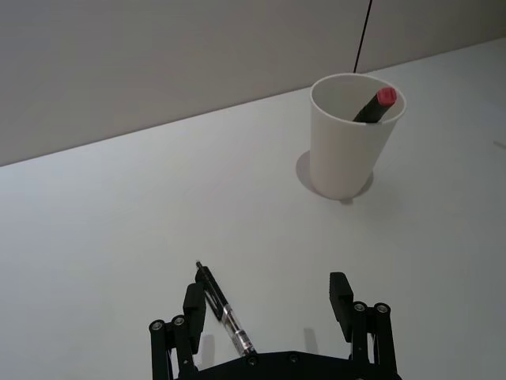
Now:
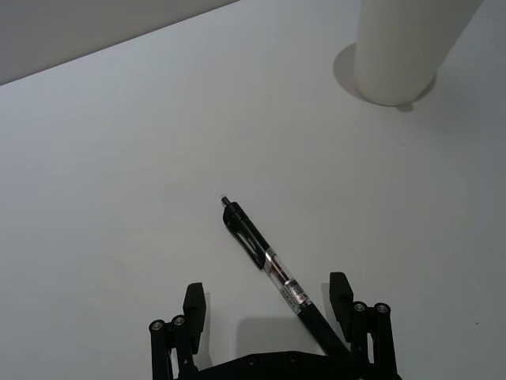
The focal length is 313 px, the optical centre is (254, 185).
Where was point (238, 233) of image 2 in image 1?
[205, 291]
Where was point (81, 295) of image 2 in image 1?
[76, 331]
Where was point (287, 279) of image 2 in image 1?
[237, 330]
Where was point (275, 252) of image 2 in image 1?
[231, 308]
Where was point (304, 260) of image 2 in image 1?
[254, 316]
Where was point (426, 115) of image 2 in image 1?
[363, 209]
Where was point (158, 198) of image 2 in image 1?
[148, 258]
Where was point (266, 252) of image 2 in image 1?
[224, 307]
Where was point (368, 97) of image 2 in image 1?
[319, 192]
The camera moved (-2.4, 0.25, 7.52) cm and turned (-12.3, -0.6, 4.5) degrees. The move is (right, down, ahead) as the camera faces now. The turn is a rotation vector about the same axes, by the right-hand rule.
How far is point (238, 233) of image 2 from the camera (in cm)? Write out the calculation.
In image 1: (205, 291)
Lens distortion: small
Corrected for the turn = (205, 291) rotated by (12.3, 0.6, -4.5) degrees = (216, 223)
Shift in x = 216 - 238 = -22 px
Pixels from centre = 216 - 254 = -38 px
Depth = (focal length × move right - pixels from centre × move ahead) / shift = (313 × (-2.4) - (-38) × 7.52) / (-22) = (-751.2 - (-285.76)) / (-22) = -465.44 / (-22) = 21.2 cm
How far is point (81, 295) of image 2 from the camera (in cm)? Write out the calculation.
In image 1: (76, 331)
Lens distortion: small
Corrected for the turn = (76, 331) rotated by (12.3, 0.6, -4.5) degrees = (102, 267)
Shift in y = 267 - 295 = -28 px
Pixels from centre = 267 - 185 = 82 px
Depth = (focal length × move down - pixels from centre × move ahead) / shift = (313 × 0.25 - 82 × 7.52) / (-28) = (78.25 - 616.64) / (-28) = -538.39 / (-28) = 19.2 cm
